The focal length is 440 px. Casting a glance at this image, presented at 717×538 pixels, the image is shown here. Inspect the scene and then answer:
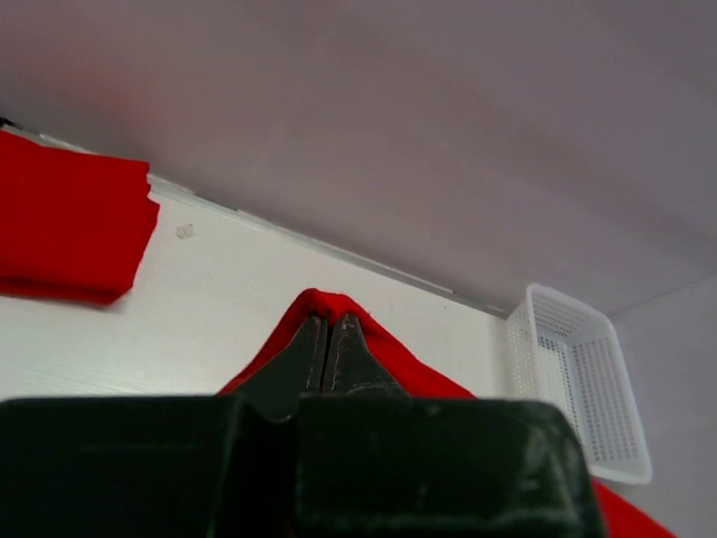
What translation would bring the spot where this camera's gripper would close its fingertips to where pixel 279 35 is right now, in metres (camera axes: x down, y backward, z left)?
(-0.294, -0.360, 0.077)

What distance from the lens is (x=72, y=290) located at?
0.547 metres

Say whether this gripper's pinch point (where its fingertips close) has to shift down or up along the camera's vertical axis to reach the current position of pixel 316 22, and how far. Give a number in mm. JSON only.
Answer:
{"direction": "up", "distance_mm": 300}

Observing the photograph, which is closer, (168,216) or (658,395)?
(168,216)

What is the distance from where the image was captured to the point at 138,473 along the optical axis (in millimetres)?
31

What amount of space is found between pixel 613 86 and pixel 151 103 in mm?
596

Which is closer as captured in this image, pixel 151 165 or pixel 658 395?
pixel 151 165

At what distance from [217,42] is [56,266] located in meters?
0.328

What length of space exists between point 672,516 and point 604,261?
45.3cm

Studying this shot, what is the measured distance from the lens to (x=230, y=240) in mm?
723

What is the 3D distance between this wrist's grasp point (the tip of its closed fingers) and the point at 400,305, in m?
0.693

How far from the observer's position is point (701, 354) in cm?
79.4

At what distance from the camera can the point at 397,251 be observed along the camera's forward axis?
83.4cm

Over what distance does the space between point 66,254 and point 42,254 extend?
2.5 cm

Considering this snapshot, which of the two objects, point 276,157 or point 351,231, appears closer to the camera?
point 276,157

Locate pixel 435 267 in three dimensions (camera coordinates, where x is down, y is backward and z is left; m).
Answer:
(-0.012, -0.868, -0.168)

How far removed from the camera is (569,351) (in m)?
1.000

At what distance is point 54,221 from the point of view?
0.537m

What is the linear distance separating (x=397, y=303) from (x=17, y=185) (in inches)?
23.73

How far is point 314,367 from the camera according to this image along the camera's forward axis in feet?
0.317

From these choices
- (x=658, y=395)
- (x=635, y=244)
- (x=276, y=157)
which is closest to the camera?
(x=276, y=157)

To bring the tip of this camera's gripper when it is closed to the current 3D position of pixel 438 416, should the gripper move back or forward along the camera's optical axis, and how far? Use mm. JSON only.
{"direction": "back", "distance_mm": 116}

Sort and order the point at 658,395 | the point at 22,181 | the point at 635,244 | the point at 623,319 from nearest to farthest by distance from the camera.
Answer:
1. the point at 22,181
2. the point at 635,244
3. the point at 658,395
4. the point at 623,319

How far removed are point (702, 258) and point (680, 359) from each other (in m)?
0.194

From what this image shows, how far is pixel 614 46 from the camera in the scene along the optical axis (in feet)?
1.604

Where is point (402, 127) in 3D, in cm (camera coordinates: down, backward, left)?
(-20.0, -60.2, -7.2)

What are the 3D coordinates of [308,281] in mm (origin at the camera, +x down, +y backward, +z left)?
(15, -758, 71)
